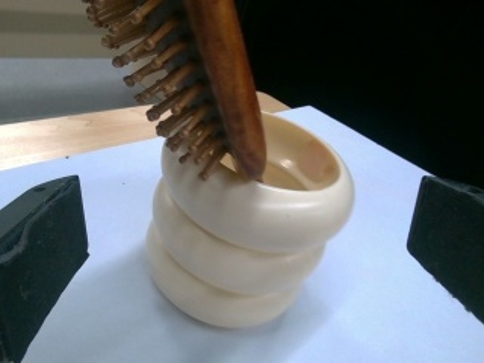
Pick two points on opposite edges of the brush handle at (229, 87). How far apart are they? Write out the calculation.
Real span ≈ 1.3 cm
Opposite edges: (213, 92), (252, 81)
Span in the image = √((252 − 213)² + (92 − 81)²) = 41 px
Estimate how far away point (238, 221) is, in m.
0.14
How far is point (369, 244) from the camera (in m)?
0.29
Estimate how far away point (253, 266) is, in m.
0.16
